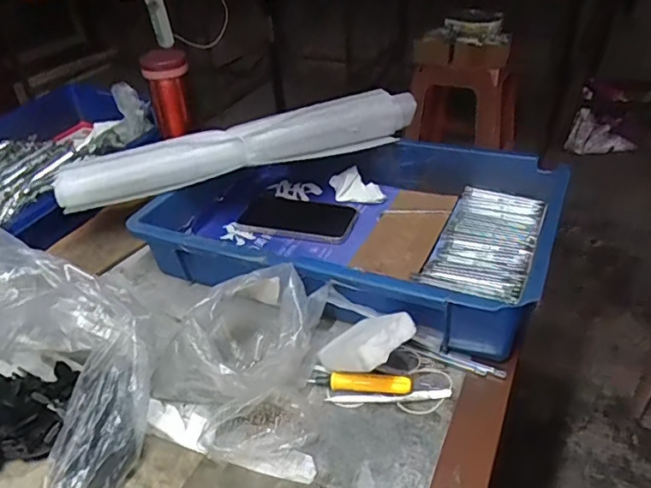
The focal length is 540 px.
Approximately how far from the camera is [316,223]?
2.302 ft

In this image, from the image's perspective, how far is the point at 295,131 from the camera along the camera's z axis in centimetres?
63.6

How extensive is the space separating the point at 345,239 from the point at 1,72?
6.230 ft

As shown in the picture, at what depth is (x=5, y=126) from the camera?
981mm

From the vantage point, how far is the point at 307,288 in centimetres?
50.8

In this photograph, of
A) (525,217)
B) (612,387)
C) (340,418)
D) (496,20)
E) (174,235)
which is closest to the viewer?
(340,418)

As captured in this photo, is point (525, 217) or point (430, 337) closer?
point (430, 337)

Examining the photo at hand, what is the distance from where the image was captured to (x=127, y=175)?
59.3 cm

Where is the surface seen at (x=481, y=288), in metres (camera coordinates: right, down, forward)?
(0.155, 0.045, 0.532)

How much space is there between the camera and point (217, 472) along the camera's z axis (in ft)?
1.371

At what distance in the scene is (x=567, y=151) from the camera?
183.0 cm

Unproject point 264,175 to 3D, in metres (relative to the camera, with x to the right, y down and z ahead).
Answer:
(-0.088, -0.098, 0.771)

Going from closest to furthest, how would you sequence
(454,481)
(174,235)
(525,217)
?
(454,481) < (174,235) < (525,217)

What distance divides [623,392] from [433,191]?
0.750 m

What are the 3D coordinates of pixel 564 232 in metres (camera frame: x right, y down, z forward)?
(0.720, -0.035, 1.619)

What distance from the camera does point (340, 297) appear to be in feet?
1.643

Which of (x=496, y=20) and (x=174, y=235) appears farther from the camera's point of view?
(x=496, y=20)

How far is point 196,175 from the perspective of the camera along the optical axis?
0.613 metres

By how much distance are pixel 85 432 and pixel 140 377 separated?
0.055m

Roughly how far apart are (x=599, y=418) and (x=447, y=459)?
842mm

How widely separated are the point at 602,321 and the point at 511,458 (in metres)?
0.450

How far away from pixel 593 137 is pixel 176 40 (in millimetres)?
1425

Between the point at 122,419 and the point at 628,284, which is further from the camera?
the point at 628,284
